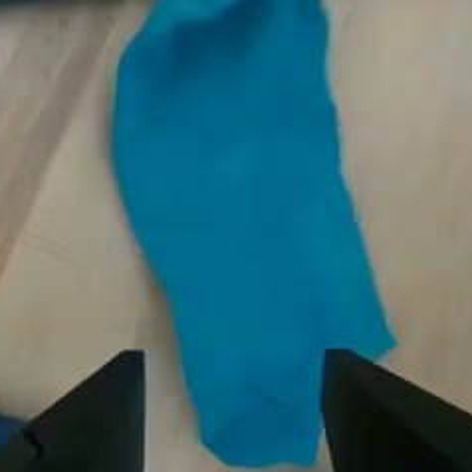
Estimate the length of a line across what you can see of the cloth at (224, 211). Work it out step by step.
Physical size: about 7.3 cm
Edge pixels: (135, 230), (344, 186)
Size in the image = sqrt((344 - 135)^2 + (230 - 186)^2) = 214 px
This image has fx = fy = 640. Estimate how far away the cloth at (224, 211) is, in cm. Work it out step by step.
Distance = focal length * physical size / size in the image = 640 * 7.3 / 214 = 21.8 cm
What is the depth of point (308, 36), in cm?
21.0
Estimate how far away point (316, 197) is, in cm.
21.5
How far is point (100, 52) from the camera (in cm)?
20.2
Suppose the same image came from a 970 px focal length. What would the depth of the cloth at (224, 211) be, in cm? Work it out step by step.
Distance = focal length * physical size / size in the image = 970 * 7.3 / 214 = 33.1 cm
